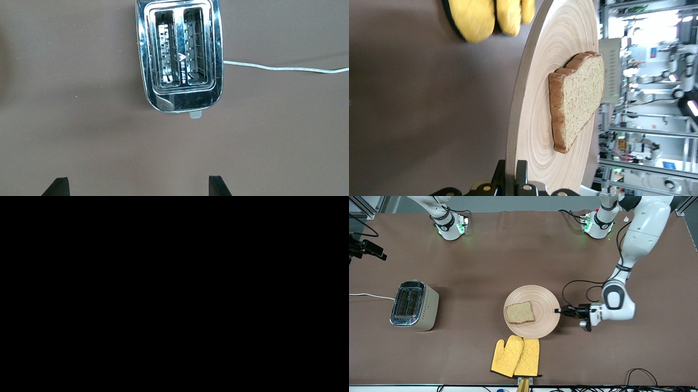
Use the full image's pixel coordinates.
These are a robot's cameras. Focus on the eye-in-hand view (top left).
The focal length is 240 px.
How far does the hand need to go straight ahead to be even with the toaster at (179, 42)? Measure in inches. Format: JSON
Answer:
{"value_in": 11}
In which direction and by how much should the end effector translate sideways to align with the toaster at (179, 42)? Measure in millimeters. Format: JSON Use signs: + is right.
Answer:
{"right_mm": 58}
